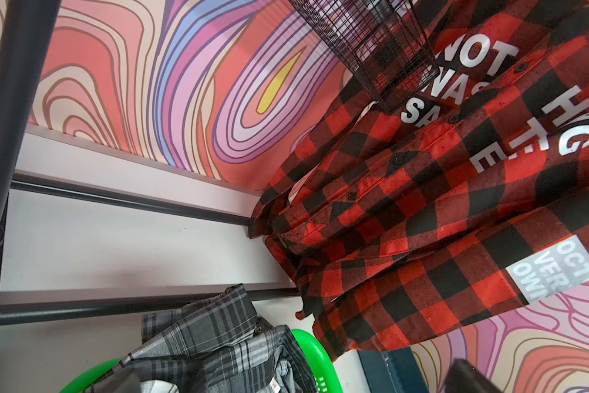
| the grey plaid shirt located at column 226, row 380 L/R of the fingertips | Left |
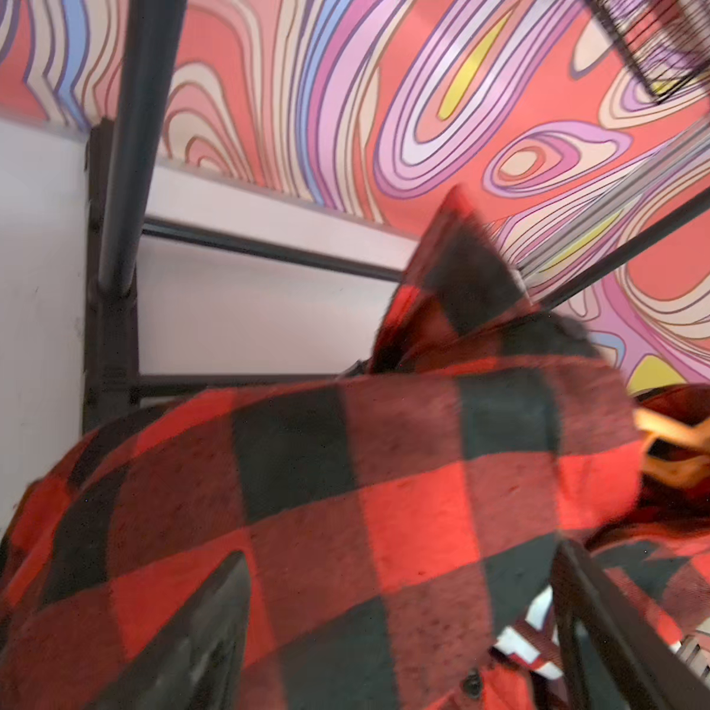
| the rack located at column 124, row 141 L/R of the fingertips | Left |
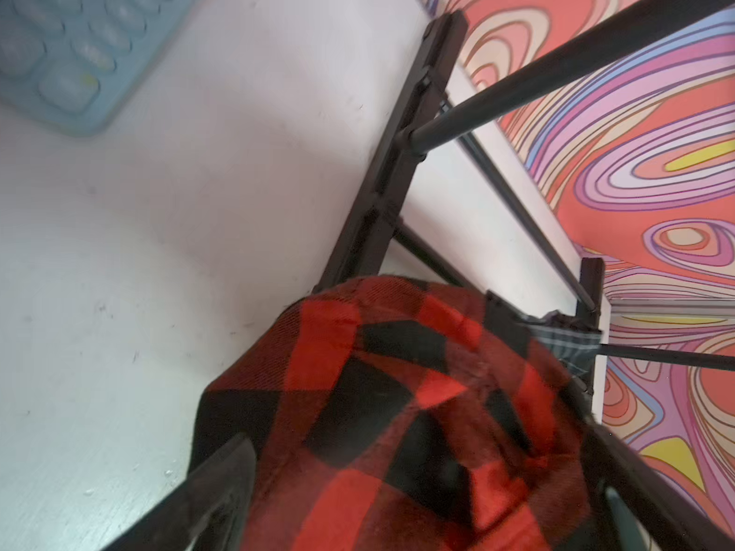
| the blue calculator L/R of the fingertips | Left |
